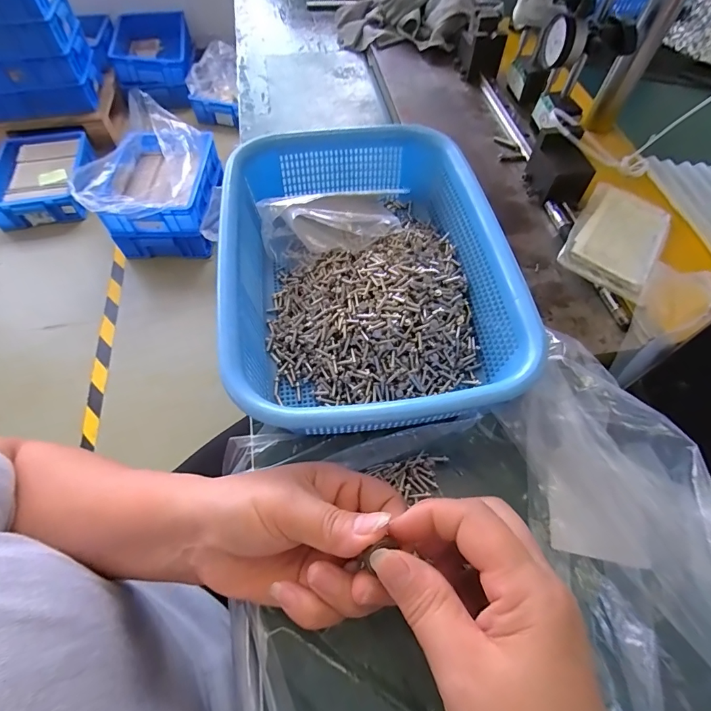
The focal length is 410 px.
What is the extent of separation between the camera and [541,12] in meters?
0.385

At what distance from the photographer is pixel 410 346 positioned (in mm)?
309

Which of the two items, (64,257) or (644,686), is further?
(64,257)

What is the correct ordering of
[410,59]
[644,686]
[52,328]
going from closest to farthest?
[644,686] → [410,59] → [52,328]

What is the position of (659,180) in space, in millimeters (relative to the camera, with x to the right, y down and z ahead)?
(313, -180, 426)

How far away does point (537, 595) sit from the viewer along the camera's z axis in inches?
6.35

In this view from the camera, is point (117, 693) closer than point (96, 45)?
Yes

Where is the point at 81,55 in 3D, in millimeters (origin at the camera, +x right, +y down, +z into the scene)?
(-1128, -1234, 1705)

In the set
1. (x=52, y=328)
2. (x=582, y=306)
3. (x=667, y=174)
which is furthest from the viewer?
(x=52, y=328)

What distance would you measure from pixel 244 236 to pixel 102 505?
8.57 inches

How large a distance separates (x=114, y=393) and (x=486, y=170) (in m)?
1.175

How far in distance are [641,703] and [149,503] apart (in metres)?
0.281

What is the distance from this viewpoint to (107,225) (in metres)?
1.352

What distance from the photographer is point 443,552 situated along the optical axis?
215 millimetres

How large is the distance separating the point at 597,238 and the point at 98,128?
7.060ft

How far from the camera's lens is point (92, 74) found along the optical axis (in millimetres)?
1783

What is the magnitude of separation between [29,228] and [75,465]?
1.751 meters

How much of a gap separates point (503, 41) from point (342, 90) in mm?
209

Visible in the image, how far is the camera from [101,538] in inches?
10.36

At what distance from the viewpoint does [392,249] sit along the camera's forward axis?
346 mm

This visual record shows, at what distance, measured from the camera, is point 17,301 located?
1.443 metres

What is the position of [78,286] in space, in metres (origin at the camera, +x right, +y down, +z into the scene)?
(-0.960, -0.238, 1.437)

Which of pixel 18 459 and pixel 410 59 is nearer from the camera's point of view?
pixel 18 459
